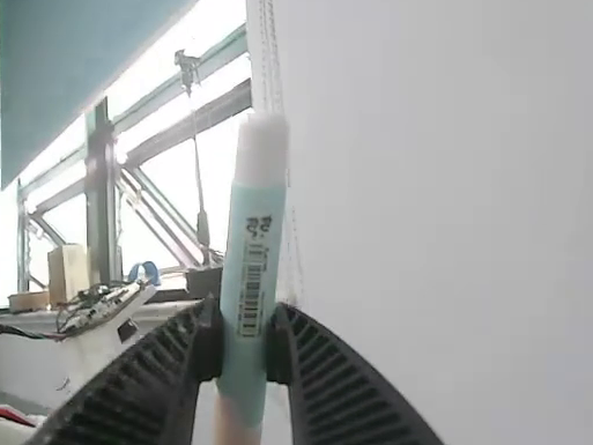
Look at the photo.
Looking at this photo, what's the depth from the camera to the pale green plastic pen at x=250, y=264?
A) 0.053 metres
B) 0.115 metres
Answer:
B)
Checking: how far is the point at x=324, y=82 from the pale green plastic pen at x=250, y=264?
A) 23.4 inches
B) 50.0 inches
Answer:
A)
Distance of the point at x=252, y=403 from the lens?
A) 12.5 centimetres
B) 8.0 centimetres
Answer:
A)
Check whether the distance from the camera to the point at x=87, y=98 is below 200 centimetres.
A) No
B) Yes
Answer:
B)
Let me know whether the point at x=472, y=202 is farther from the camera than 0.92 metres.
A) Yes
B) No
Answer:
B)
